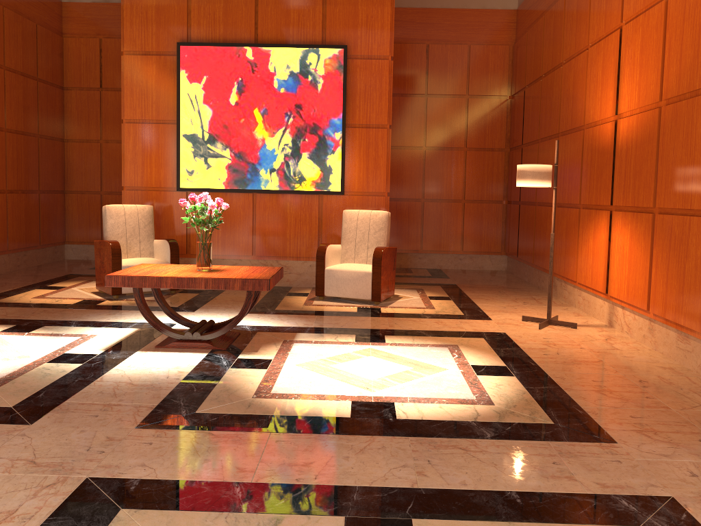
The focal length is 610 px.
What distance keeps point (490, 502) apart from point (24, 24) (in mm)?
8738

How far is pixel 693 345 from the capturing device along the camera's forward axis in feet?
13.5

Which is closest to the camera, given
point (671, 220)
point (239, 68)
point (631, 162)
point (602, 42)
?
point (671, 220)

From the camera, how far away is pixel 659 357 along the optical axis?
14.6ft

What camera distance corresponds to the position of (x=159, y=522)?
2089 mm

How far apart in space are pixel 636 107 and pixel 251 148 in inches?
163

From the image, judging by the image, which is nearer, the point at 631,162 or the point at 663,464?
the point at 663,464

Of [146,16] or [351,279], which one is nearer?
[351,279]

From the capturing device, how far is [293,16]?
280 inches

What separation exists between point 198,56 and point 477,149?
175 inches

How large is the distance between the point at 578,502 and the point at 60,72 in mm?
9483

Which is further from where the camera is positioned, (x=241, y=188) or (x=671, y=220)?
(x=241, y=188)

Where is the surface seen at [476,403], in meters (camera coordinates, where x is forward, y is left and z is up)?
(3.37, -0.70, -0.91)

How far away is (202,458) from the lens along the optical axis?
2593mm

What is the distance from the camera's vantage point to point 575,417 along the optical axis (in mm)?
3182

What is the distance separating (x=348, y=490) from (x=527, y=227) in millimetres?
6405

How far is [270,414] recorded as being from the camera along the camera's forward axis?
313 centimetres

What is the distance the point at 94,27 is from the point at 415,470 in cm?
908

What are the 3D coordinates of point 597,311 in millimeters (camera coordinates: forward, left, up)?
(5802, -2367, -694)

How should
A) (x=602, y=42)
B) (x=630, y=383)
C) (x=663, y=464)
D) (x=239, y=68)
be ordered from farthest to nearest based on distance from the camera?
1. (x=239, y=68)
2. (x=602, y=42)
3. (x=630, y=383)
4. (x=663, y=464)

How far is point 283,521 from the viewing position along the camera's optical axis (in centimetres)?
211

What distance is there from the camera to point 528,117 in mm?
8276

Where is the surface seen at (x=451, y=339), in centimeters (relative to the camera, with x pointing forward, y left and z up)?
(486, -81, -81)
